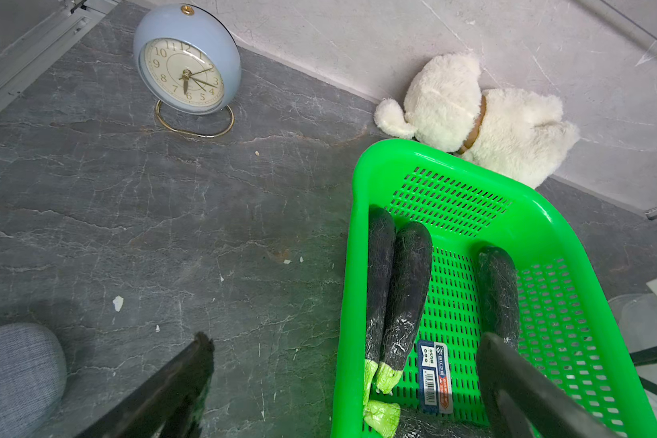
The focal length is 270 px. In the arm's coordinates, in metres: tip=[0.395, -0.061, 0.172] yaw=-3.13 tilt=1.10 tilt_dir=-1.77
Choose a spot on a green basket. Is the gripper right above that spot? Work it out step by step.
Green basket: pixel (476, 207)
Spot straight below the gripper: (272, 377)
Offset right in the picture ≈ 0.202 m
Offset up in the picture ≈ 0.158 m
Picture right, in the arm's axes = (cos(yaw), sin(yaw)) = (cos(-3.13), sin(-3.13)) = (-1.000, -0.012)
Picture up, in the arm's axes = (-sin(yaw), cos(yaw)) = (0.012, -1.000)
Move = offset right × picture right + offset up × picture up = 0.202 × (-1.000, -0.012) + 0.158 × (0.012, -1.000) = (-0.200, -0.160) m
Target = tip + move = (0.395, -0.061) + (-0.200, -0.160) = (0.195, -0.221) m
Distance to move = √((-0.200)² + (-0.160)²) = 0.256 m
Lined up (within 0.02 m)? 0.256 ≥ 0.02, so no
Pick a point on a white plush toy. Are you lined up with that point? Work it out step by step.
White plush toy: pixel (505, 129)
Spot straight below the gripper: (272, 377)
Offset right in the picture ≈ 0.263 m
Offset up in the picture ≈ 0.273 m
Picture right, in the arm's axes = (cos(yaw), sin(yaw)) = (cos(-3.13), sin(-3.13)) = (-1.000, -0.012)
Picture up, in the arm's axes = (-sin(yaw), cos(yaw)) = (0.012, -1.000)
Move = offset right × picture right + offset up × picture up = 0.263 × (-1.000, -0.012) + 0.273 × (0.012, -1.000) = (-0.260, -0.276) m
Target = tip + move = (0.395, -0.061) + (-0.260, -0.276) = (0.135, -0.337) m
Distance to move = √((-0.260)² + (-0.276)²) = 0.379 m
Lined up (within 0.02 m)? 0.379 ≥ 0.02, so no
